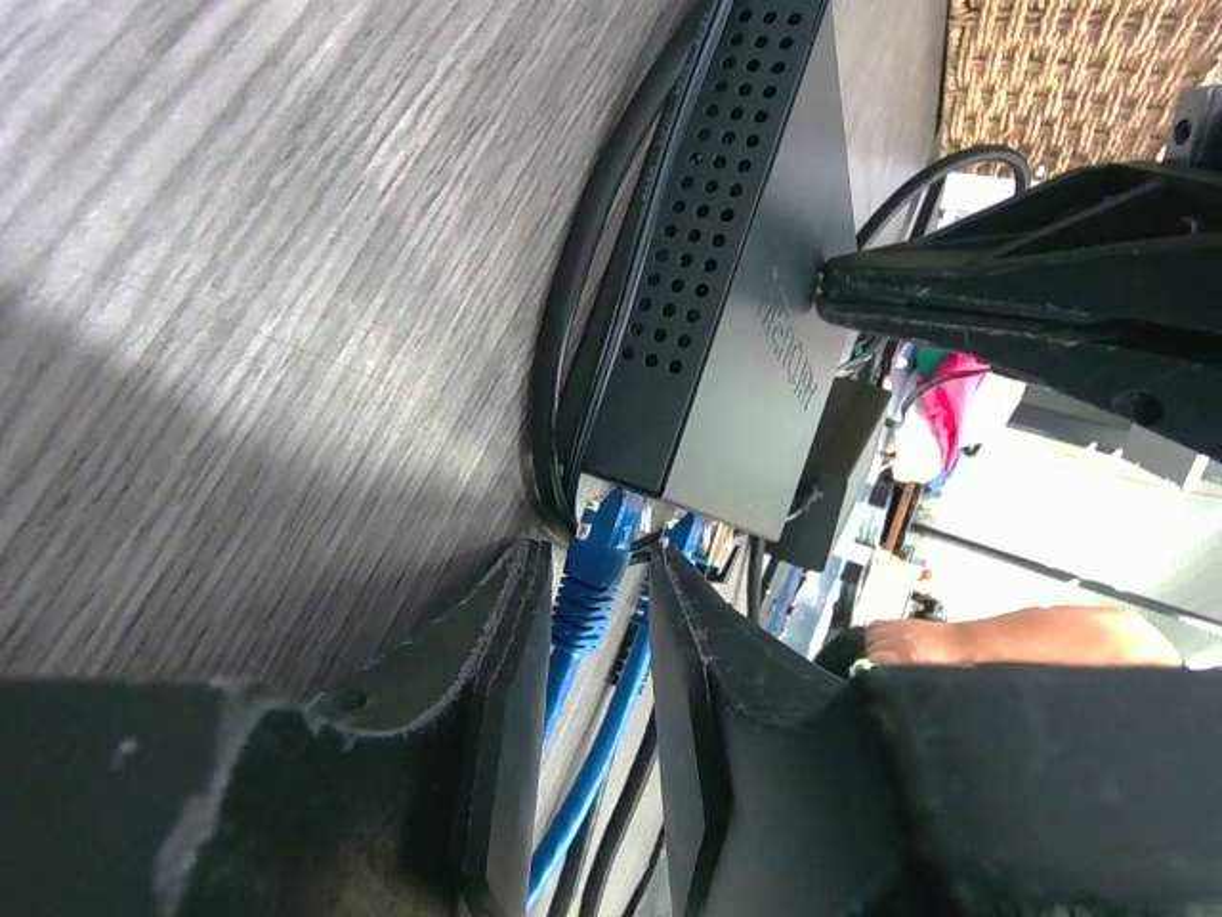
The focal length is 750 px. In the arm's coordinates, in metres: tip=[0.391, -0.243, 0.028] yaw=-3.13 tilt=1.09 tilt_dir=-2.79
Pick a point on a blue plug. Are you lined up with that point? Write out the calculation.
Blue plug: pixel (608, 526)
Going straight down, the gripper lands at: (596, 554)
Gap right in the picture ≈ 0.004 m
Gap up in the picture ≈ 0.004 m
Picture right, in the arm's axes = (cos(yaw), sin(yaw)) = (cos(-3.13), sin(-3.13)) = (-1.000, -0.012)
Picture up, in the arm's axes = (-sin(yaw), cos(yaw)) = (0.012, -1.000)
Move = gap right · picture right + gap up · picture up = 0.004 · (-1.000, -0.012) + 0.004 · (0.012, -1.000) = (-0.004, -0.004) m
New position = tip + move = (0.391, -0.243) + (-0.004, -0.004) = (0.387, -0.247) m
Length of the move = √((-0.004)² + (-0.004)²) = 0.006 m
Lined up (within 0.02 m)? 0.006 < 0.02, so yes
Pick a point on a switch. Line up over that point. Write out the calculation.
Switch: pixel (745, 251)
Going straight down, the gripper lands at: (596, 554)
Gap right in the picture ≈ 0.035 m
Gap up in the picture ≈ 0.054 m
Picture right, in the arm's axes = (cos(yaw), sin(yaw)) = (cos(-3.13), sin(-3.13)) = (-1.000, -0.012)
Picture up, in the arm's axes = (-sin(yaw), cos(yaw)) = (0.012, -1.000)
Move = gap right · picture right + gap up · picture up = 0.035 · (-1.000, -0.012) + 0.054 · (0.012, -1.000) = (-0.034, -0.054) m
New position = tip + move = (0.391, -0.243) + (-0.034, -0.054) = (0.357, -0.297) m
Length of the move = √((-0.034)² + (-0.054)²) = 0.064 m
Already lined up (within 0.02 m)? 0.064 ≥ 0.02, so no
